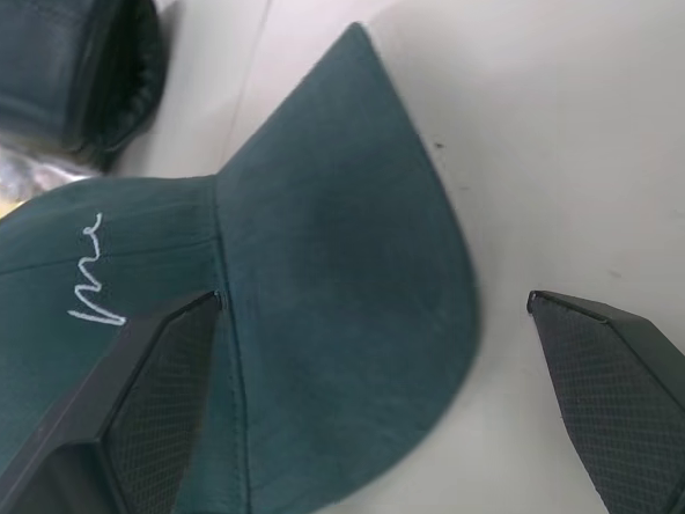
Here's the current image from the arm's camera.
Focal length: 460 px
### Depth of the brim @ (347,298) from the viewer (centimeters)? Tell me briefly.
From where the picture was taken, the brim @ (347,298) is about 13.0cm away.

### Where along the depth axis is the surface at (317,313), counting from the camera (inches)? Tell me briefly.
The surface at (317,313) lies at roughly 5.1in from the camera.

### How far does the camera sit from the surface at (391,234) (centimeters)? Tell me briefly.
In camera coordinates, the surface at (391,234) has a depth of 12.8cm.

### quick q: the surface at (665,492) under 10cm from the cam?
yes

